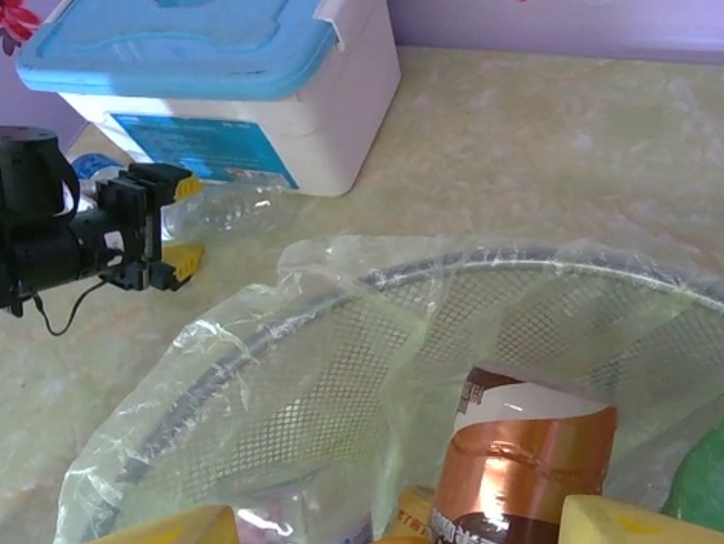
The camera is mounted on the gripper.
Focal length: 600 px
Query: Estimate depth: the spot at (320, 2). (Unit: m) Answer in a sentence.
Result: From the viewpoint of this photo, the spot at (320, 2) is 0.494 meters away.
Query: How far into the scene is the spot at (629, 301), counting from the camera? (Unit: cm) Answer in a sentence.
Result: The camera sees the spot at (629, 301) at a depth of 18.9 centimeters.
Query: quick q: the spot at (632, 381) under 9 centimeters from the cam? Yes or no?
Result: no
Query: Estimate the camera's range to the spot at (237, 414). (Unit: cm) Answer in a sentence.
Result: Measured from the camera, the spot at (237, 414) is 20.7 centimeters away.
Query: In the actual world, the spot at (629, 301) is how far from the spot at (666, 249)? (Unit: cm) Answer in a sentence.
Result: The estimated distance from the spot at (666, 249) to the spot at (629, 301) is 34.0 centimeters.
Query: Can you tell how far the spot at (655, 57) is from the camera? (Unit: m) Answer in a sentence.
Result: The spot at (655, 57) sits 0.611 meters from the camera.
